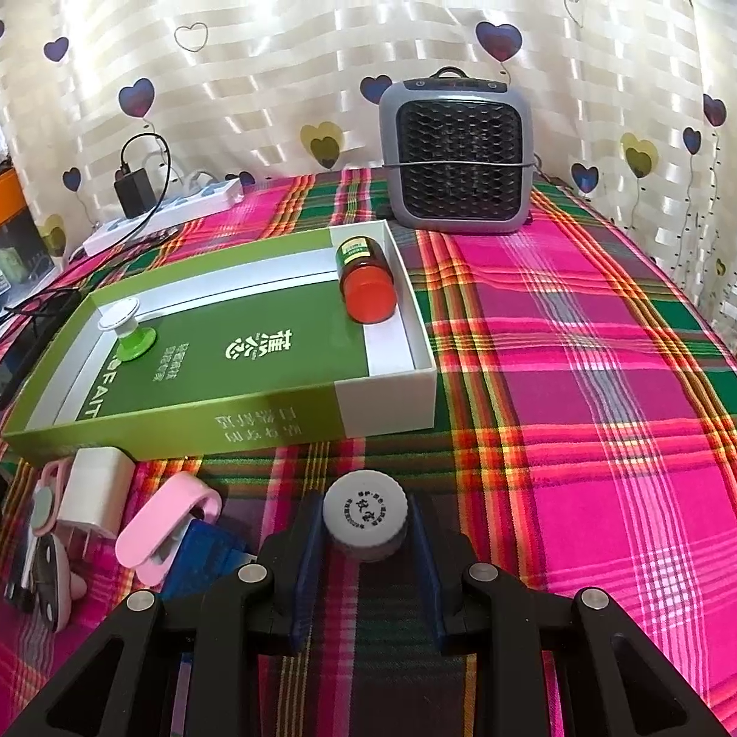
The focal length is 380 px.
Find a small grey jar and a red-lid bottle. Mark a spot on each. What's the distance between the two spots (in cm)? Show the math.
Small grey jar: pixel (364, 514), depth: about 11.2 cm
Red-lid bottle: pixel (368, 282), depth: about 18.6 cm
Difference in the image plane: about 9.7 cm
Depth difference = 18.6 - 11.2 = 7.4 cm
Distance = sqrt(difference in the image plane^2 + depth difference^2) = sqrt(9.7^2 + 7.4^2) = 12.2 cm
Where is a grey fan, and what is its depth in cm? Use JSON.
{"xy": [460, 164], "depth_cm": 22.7}
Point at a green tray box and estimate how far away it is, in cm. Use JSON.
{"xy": [171, 434], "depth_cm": 14.7}
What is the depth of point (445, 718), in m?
0.086
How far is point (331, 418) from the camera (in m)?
0.147
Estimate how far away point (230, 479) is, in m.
0.153
